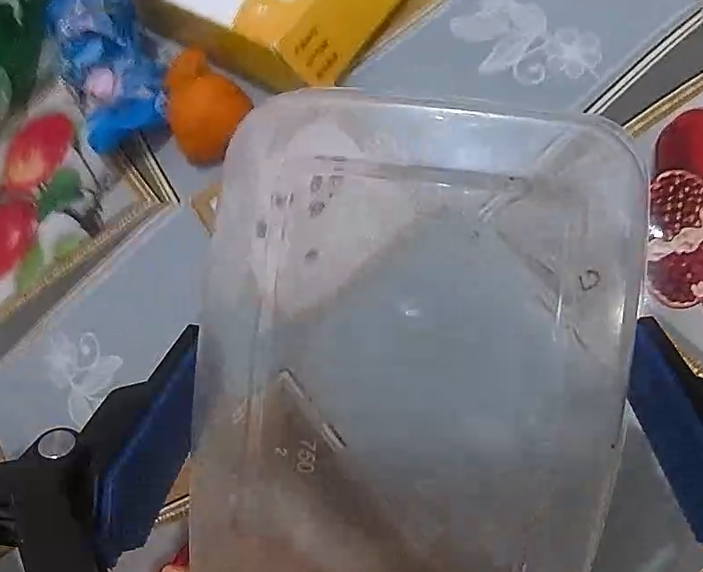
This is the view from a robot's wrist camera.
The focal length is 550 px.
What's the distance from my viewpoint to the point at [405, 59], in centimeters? roughly 19.4 cm
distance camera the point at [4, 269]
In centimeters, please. roughly 22.2 cm
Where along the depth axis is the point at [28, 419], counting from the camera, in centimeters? roughly 20.2 cm
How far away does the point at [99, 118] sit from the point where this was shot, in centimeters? roughly 19.6 cm
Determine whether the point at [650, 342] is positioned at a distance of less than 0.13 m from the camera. yep
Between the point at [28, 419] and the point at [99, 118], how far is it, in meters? roughly 0.130 m
